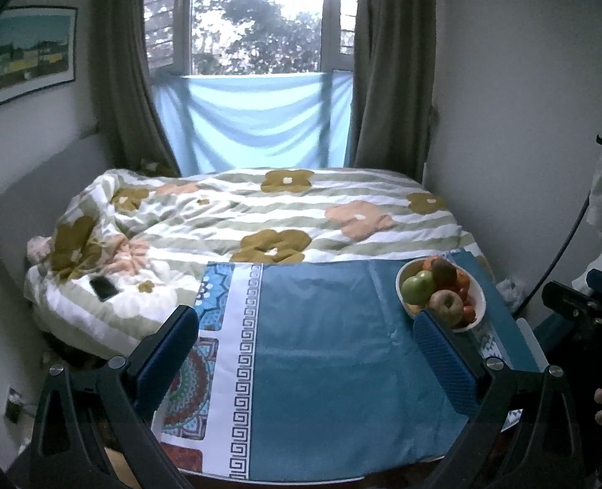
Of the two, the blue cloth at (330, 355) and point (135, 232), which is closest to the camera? blue cloth at (330, 355)
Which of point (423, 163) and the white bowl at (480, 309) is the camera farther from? point (423, 163)
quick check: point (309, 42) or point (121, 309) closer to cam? point (121, 309)
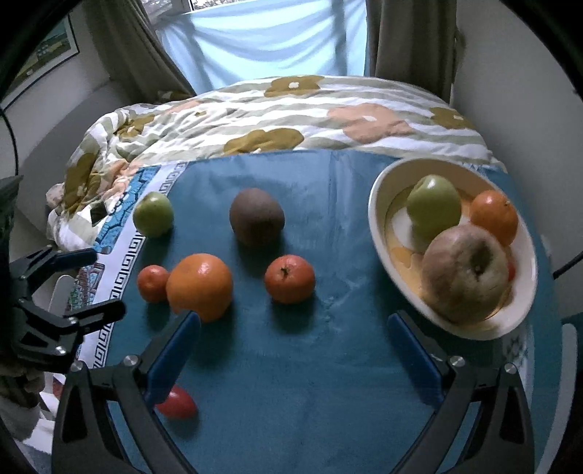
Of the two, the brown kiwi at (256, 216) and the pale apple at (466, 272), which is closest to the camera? pale apple
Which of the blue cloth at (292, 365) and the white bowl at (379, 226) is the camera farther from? white bowl
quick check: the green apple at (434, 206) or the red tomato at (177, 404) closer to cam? red tomato
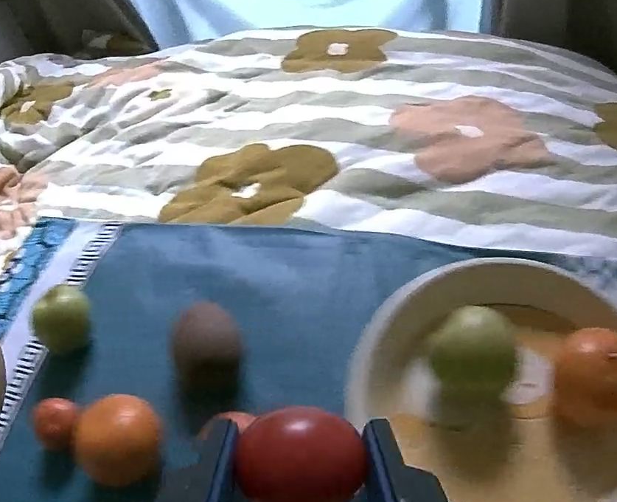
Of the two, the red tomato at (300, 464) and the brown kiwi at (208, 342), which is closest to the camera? red tomato
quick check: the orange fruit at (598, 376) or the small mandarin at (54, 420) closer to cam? orange fruit
